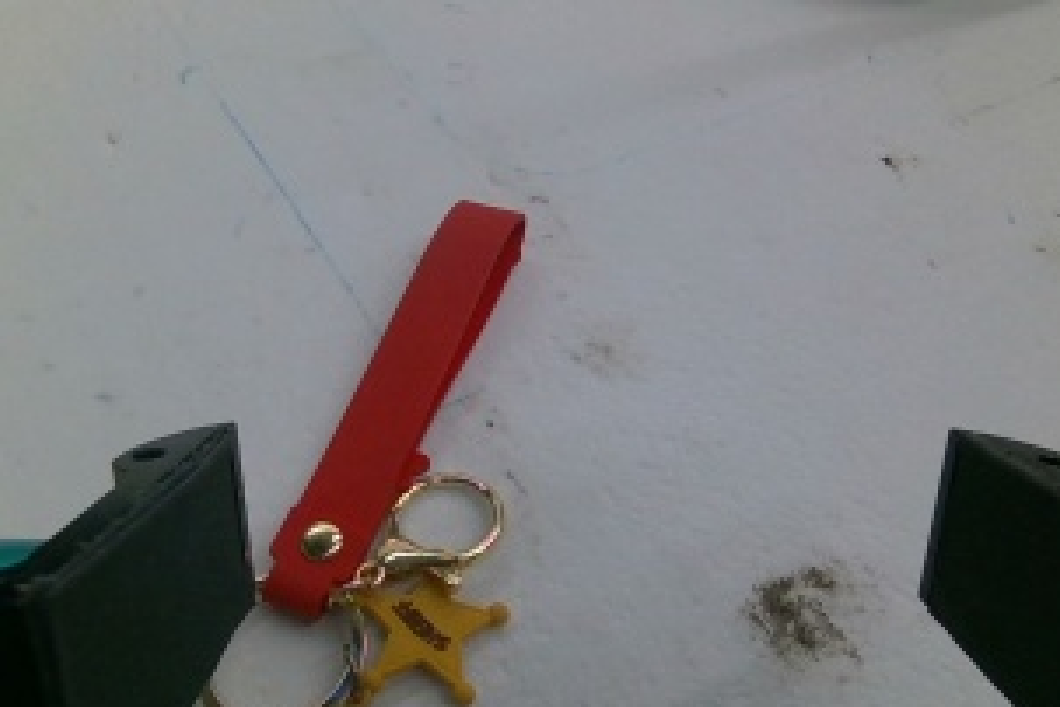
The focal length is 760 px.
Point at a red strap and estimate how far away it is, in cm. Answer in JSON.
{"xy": [372, 463], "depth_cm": 15.9}
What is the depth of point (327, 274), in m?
0.196
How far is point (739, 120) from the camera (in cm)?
24.6
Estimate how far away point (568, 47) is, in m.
0.260
